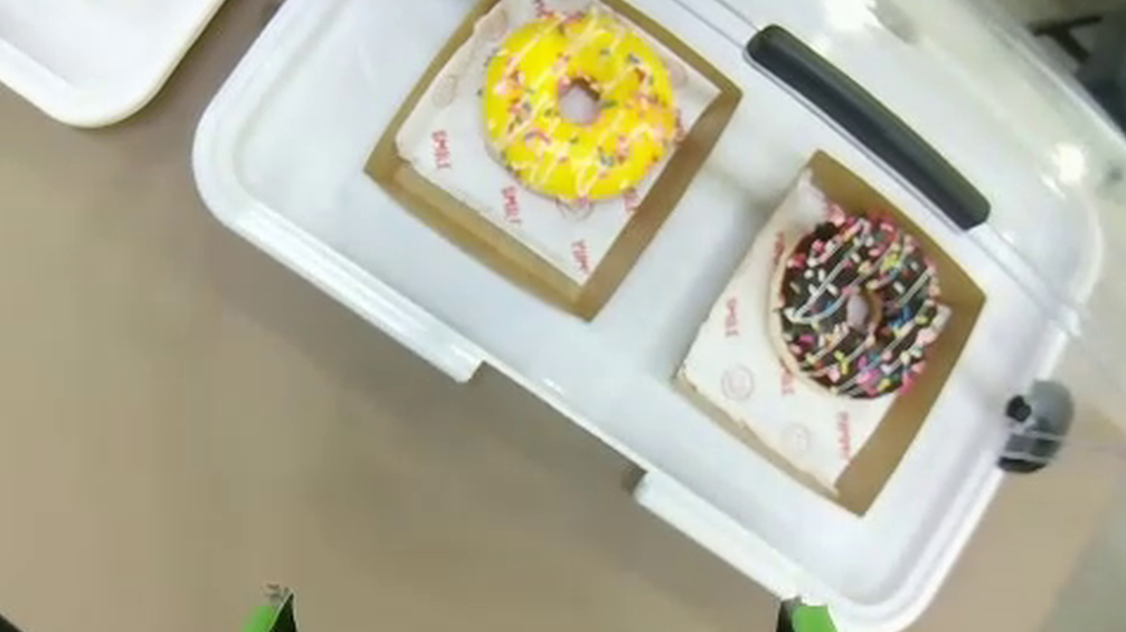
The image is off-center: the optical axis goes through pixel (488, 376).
Q1. Relative to the camera, where is the yellow donut? Axes are x right, y down, z forward; units are cm.
A1. (3.7, -10.4, 39.3)

